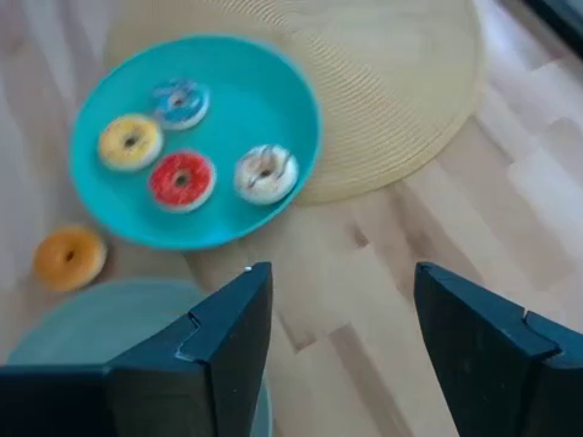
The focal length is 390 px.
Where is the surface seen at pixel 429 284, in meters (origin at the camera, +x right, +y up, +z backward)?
(0.033, -0.016, -0.094)

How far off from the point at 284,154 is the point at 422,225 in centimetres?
12.1

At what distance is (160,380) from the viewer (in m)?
0.044

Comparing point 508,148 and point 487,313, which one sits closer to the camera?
point 487,313

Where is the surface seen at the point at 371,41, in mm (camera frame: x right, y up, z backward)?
(77, 171, -379)

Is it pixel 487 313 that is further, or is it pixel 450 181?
pixel 450 181

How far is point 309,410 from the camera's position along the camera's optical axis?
0.872ft

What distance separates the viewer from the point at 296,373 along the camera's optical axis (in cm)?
27.5

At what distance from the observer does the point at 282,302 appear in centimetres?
29.4

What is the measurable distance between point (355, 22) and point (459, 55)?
0.107m

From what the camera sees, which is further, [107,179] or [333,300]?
[107,179]

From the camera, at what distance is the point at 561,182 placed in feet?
1.034

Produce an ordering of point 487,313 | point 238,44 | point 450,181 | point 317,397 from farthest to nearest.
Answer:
point 238,44 → point 450,181 → point 317,397 → point 487,313

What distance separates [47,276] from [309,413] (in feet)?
0.686

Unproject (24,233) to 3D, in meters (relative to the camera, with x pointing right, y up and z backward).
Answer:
(-0.213, -0.012, -0.327)

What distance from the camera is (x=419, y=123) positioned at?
0.342m

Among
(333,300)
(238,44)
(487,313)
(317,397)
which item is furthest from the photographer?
(238,44)

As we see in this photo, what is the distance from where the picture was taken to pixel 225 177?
1.074 feet

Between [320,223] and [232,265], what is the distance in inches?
2.95

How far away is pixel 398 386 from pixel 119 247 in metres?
0.234

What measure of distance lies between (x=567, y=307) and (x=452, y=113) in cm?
18.3

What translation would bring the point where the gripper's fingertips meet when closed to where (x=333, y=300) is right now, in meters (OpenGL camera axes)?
(0.014, -0.042, -0.184)

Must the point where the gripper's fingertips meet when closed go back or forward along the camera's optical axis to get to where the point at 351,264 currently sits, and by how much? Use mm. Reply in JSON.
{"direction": "forward", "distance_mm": 193}

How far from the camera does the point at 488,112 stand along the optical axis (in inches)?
13.56

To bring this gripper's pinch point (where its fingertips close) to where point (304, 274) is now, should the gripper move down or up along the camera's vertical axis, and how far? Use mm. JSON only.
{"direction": "down", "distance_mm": 24}

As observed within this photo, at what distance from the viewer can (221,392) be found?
6.4 cm

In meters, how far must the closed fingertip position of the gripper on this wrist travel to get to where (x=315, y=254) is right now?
0.198
